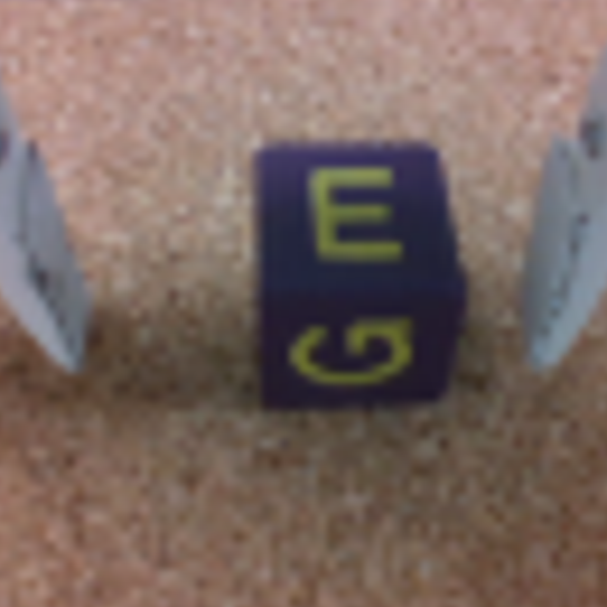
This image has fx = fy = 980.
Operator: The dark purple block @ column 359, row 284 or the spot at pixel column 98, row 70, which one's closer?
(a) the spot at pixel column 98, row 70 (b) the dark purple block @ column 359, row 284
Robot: b
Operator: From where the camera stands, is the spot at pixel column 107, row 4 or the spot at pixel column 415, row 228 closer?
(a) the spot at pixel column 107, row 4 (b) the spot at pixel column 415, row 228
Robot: b
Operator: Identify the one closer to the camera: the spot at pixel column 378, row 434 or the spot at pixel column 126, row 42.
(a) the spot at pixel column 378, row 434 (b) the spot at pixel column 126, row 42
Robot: a
